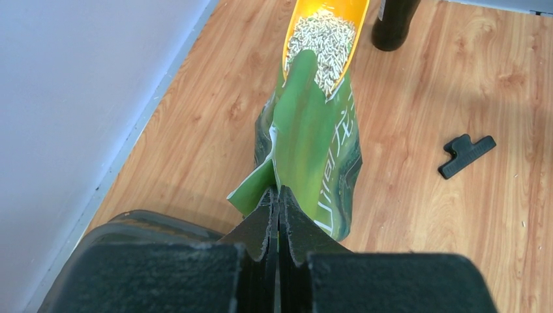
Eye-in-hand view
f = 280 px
### For the log: distance between the surface at (445, 256) and the surface at (352, 167)?
[a] 12.4 inches [b] 21.2 inches
[a]

### What's the z-distance of the surface at (424, 156) from the camera?
[a] 17.6 inches [b] 9.7 inches
[a]

### what's the real distance the surface at (405, 63) to the surface at (188, 172)
[a] 25.3 inches [b] 17.1 inches [c] 11.6 inches
[b]

### depth of the surface at (405, 63)
[a] 10.9 inches [b] 20.2 inches
[b]

### Estimate the distance between the camera and the surface at (445, 256).
[a] 1.3 inches [b] 2.8 inches
[a]

### Tell me the distance between the surface at (424, 156) and the surface at (281, 42).
[a] 27.7 inches [b] 56.9 inches [c] 13.5 inches [d] 117.1 inches
[c]

